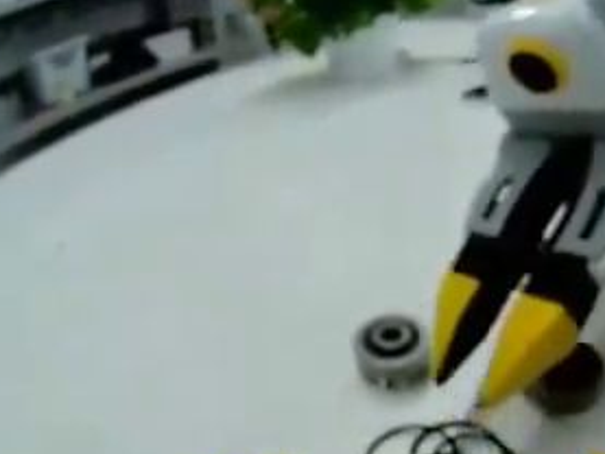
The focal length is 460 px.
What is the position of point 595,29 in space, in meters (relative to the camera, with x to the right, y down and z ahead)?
(0.107, -0.080, 0.142)

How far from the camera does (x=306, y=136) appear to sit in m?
0.611

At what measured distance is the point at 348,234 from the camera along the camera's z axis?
36.9cm

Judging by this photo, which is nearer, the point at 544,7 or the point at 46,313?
the point at 544,7

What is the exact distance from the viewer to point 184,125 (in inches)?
31.81

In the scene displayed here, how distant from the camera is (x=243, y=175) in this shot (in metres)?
0.527

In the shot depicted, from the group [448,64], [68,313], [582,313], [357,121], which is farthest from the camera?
[448,64]

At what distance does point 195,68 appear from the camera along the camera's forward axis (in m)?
2.695

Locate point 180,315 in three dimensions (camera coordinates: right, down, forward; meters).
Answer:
(-0.090, 0.061, 0.321)

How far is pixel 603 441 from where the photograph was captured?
0.163 m

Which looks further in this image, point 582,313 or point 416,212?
point 416,212

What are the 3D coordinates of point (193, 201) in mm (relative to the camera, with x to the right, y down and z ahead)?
(-119, -27, 493)

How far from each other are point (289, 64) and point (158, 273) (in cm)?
95.1

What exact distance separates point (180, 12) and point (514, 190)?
2960mm

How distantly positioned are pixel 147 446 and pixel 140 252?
0.727 ft

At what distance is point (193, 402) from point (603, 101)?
0.843ft

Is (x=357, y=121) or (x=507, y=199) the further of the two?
(x=357, y=121)

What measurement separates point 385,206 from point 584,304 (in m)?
0.256

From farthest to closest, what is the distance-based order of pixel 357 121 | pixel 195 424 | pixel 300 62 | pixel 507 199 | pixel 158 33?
1. pixel 158 33
2. pixel 300 62
3. pixel 357 121
4. pixel 195 424
5. pixel 507 199

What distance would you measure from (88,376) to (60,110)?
2.020 metres

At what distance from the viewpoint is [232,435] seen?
0.223 m

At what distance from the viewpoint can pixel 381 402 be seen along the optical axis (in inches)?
8.72

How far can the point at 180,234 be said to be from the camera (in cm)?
43.0
